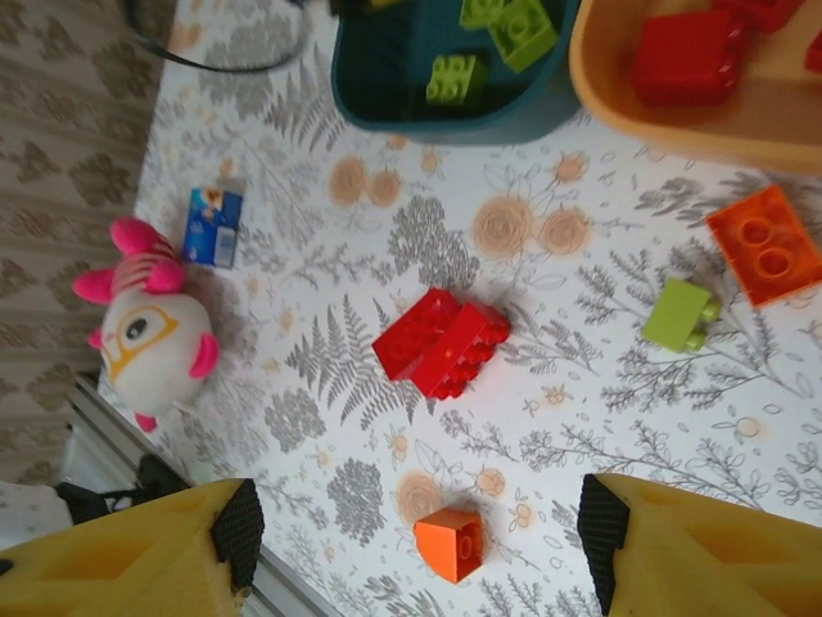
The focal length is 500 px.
How far must you still advance to be level with the orange bin near (768, 125)?

Approx. 0.183 meters.

How far does the hand have to reach forward to get level with the blue packet near (215, 208)?

Approx. 0.397 meters.

how far till the fingertips are even with the teal bin near (387, 50)

Approx. 0.335 meters.

Tell me the sideways offset of the teal bin near (387, 50) relative to the end effector.

Left 0.018 meters.

Please report the up or down distance, in the wrist camera image, between the gripper's pointing line and the teal bin near (387, 50).

Up 0.088 meters.

Does the end effector need a leftward or rightward shift to align with the blue packet near (215, 208)?

Left.

To get the tool pointing straight at the orange bin near (768, 125), which way do I go and by how much?

Right 0.171 meters, up 0.051 meters.

